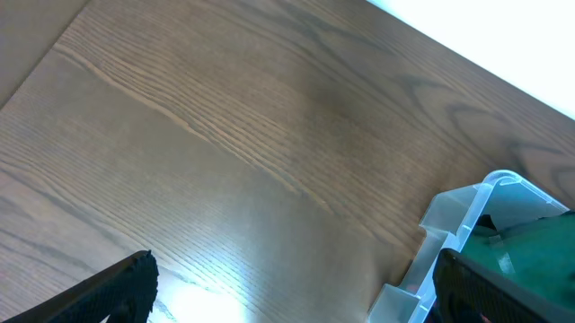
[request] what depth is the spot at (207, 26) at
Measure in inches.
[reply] Maybe 18.8 in.
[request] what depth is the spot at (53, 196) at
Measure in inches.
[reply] Maybe 16.6 in.
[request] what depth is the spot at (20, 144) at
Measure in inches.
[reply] Maybe 16.9 in.
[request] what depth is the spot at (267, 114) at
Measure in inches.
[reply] Maybe 18.4 in.
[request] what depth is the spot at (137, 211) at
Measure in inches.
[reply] Maybe 16.9 in.
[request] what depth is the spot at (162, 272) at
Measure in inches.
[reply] Maybe 16.6 in.
